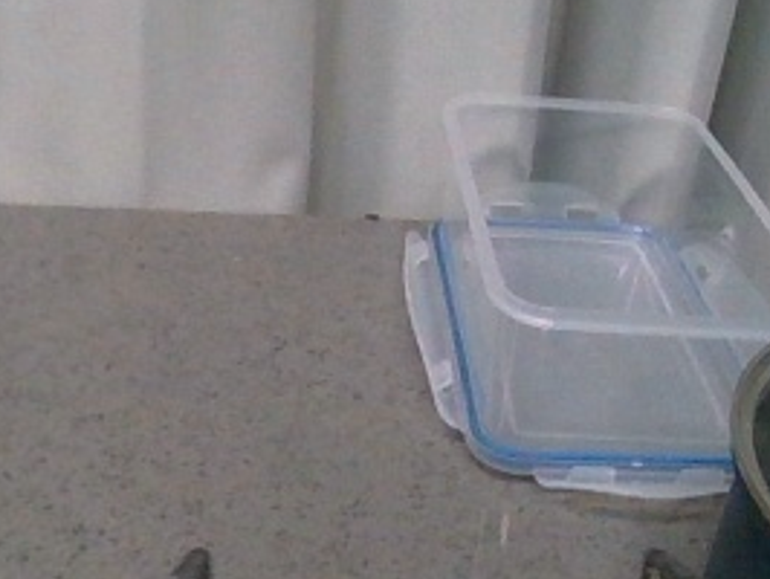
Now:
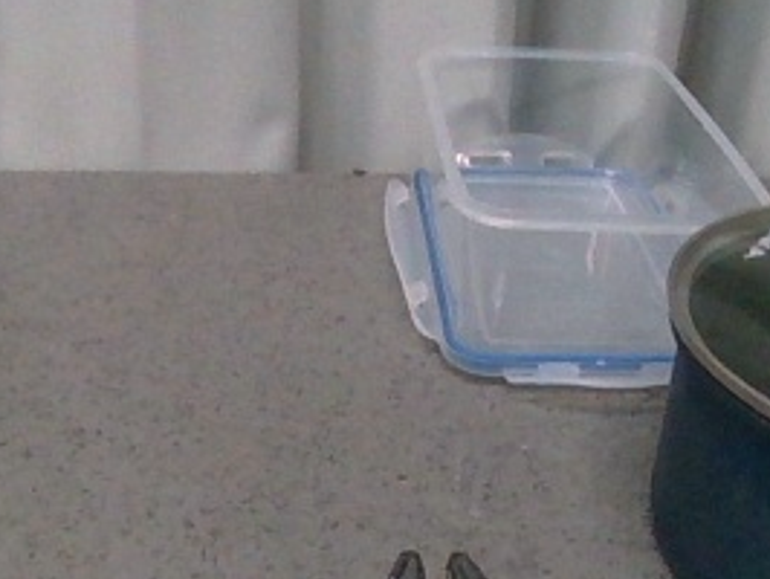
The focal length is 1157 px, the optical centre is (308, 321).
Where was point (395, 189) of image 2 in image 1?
[413, 244]
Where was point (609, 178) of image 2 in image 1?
[637, 235]
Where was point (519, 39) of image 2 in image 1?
[547, 84]
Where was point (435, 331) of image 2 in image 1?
[460, 420]
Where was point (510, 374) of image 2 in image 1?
[542, 475]
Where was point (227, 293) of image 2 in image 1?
[235, 361]
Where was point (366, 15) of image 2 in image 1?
[386, 54]
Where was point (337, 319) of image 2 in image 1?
[352, 396]
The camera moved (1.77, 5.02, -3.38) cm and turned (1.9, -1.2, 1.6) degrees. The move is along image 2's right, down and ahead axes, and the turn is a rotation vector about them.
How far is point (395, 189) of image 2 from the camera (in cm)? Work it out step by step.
Match in image 1: (413, 244)
Lens distortion: small
Corrected for the turn = (413, 244) rotated by (-1.9, 1.2, -1.6) degrees = (436, 279)
Parallax in y = 279 - 189 = 90 px
Pixels from centre = 279 - 321 = -42 px
Depth = (focal length × move down - pixels from centre × move ahead) / parallax = (1157 × 5.02 - (-42) × (-3.38)) / 90 = (5808.14 - 141.96) / 90 = 5666.18 / 90 = 63.0 cm
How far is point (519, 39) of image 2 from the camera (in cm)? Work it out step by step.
Match in image 1: (547, 84)
Lens distortion: small
Corrected for the turn = (547, 84) rotated by (-1.9, 1.2, -1.6) degrees = (565, 116)
Parallax in y = 116 - 39 = 77 px
Pixels from centre = 116 - 321 = -205 px
Depth = (focal length × move down - pixels from centre × move ahead) / parallax = (1157 × 5.02 - (-205) × (-3.38)) / 77 = (5808.14 - 692.9) / 77 = 5115.24 / 77 = 66.4 cm
